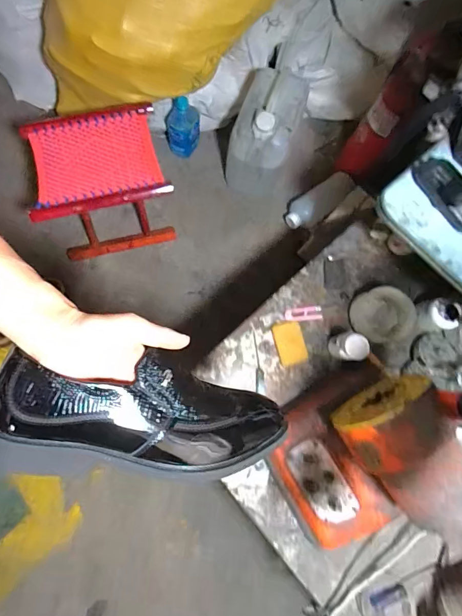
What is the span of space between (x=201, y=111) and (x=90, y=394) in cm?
95.2

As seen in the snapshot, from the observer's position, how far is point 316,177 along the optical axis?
1198 millimetres

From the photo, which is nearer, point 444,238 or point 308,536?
point 444,238

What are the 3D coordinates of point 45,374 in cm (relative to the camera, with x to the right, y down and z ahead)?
(-14.4, 4.9, 28.9)

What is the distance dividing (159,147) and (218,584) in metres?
1.146

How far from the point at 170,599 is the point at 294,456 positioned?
60.9 cm

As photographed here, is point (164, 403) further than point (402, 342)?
No

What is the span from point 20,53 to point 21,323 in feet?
3.791

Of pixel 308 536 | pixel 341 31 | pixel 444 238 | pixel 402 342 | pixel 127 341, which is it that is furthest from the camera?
pixel 341 31

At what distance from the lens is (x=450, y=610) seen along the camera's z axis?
11.46 inches

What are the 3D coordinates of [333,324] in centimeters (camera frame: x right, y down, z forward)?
(18.0, 2.4, 70.5)

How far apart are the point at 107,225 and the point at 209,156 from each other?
0.412m

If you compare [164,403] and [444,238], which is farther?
[444,238]

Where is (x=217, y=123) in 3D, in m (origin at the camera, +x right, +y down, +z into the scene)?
(-0.041, -0.561, 1.076)

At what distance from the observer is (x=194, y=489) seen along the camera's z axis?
993mm

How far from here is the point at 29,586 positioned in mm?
927

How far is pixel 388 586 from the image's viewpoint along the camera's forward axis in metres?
0.625

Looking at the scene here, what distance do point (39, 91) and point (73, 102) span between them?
7.20 inches

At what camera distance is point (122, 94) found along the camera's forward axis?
2.818ft

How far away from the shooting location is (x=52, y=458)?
0.999 ft

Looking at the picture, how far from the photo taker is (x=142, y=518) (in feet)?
3.226

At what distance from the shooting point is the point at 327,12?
102.7cm

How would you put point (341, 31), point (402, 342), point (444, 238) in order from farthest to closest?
point (341, 31) > point (402, 342) > point (444, 238)
